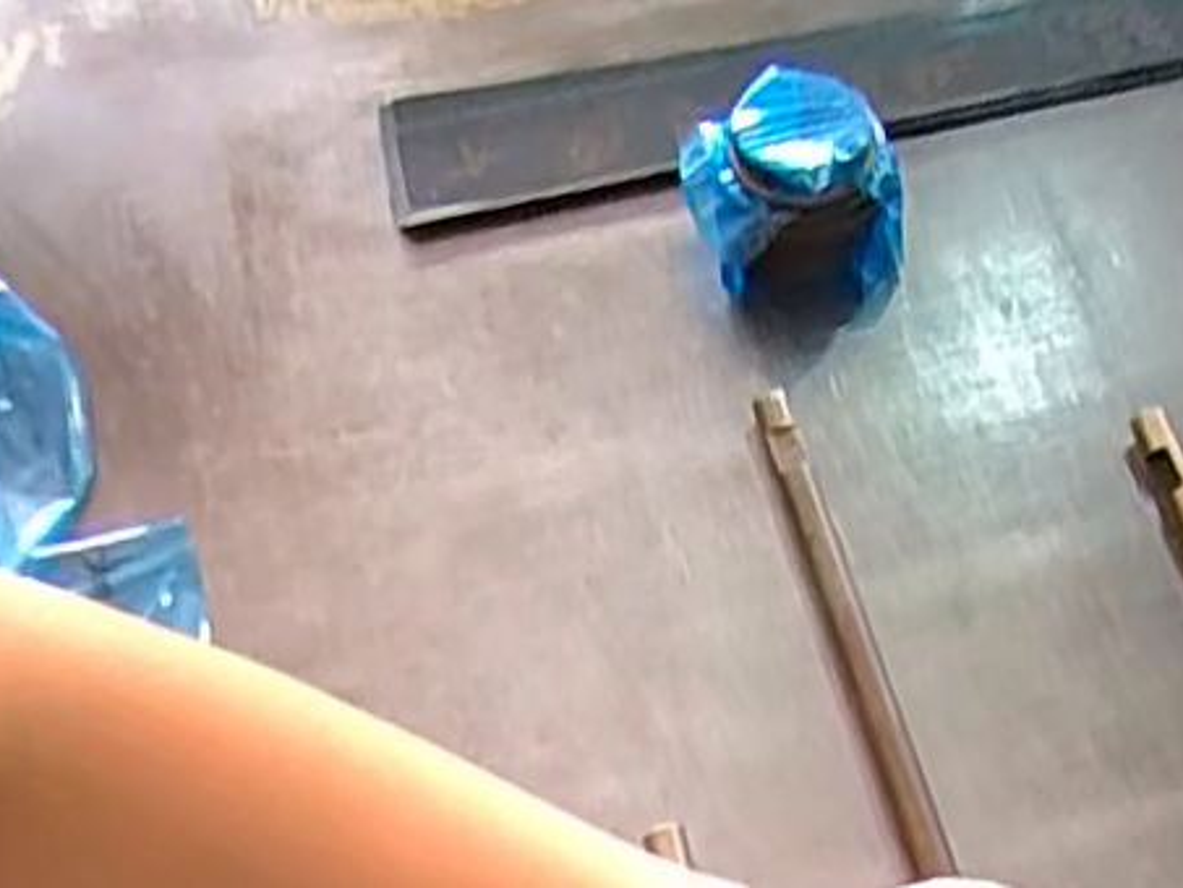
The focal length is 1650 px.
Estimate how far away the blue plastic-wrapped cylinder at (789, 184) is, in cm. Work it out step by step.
Opposite edges: (789, 66), (789, 335)
True size ≈ 9.4 cm
Apparent size = 335 − 66 = 269 px
Distance = focal length × true size / apparent size = 1650 × 9.4 / 269 = 57.7 cm
